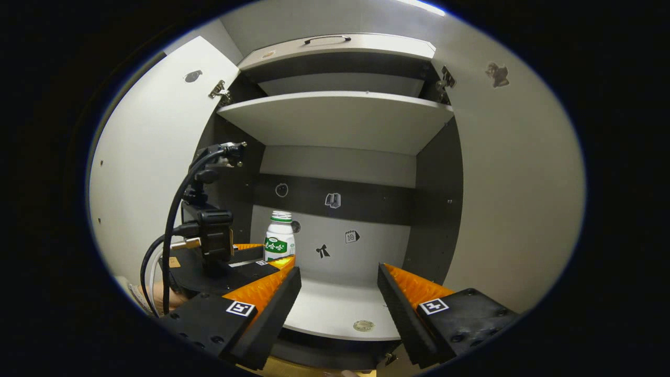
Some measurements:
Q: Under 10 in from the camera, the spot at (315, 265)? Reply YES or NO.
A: NO
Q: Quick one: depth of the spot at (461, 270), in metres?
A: The spot at (461, 270) sits about 0.137 m away.
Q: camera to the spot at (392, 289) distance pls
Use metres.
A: Looks like 0.094 m.
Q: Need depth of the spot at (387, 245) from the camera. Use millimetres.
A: 407 mm.
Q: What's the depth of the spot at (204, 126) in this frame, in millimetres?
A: Depth: 246 mm.
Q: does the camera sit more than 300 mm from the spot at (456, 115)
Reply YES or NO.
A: NO
